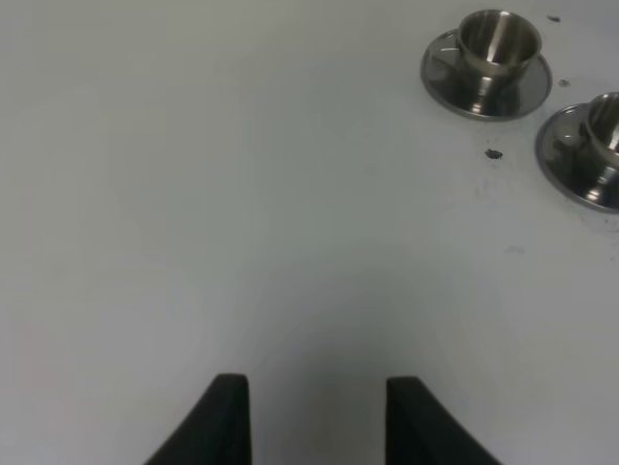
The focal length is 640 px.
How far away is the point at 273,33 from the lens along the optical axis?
0.524 metres

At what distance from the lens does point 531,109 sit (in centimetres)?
48.8

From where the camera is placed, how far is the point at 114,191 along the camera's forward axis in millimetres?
435

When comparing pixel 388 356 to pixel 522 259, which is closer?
pixel 388 356

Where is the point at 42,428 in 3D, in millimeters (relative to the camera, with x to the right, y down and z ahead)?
(-146, 107, 351)

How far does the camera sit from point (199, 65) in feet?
1.643

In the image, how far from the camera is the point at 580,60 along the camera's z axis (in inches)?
20.71

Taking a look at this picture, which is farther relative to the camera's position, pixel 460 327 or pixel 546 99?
pixel 546 99

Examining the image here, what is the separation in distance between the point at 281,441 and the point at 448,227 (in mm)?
181

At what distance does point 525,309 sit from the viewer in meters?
0.405

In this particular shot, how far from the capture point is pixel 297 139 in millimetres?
467

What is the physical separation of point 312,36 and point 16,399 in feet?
1.131

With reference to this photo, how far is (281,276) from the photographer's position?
40.8 centimetres

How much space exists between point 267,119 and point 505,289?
0.682 ft

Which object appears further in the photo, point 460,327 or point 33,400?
point 460,327

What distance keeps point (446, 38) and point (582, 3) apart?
147 millimetres

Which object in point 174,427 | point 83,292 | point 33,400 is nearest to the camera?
point 174,427

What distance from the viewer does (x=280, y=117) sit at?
0.478 m

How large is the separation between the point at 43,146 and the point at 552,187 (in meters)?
0.360

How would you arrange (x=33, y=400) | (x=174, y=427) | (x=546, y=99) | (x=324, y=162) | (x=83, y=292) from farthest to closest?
1. (x=546, y=99)
2. (x=324, y=162)
3. (x=83, y=292)
4. (x=33, y=400)
5. (x=174, y=427)

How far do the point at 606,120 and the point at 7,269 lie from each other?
413 millimetres

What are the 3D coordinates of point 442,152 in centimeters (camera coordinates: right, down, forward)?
(9.7, -5.8, 46.9)

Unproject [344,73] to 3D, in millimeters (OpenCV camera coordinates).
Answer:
(28, -125, 505)
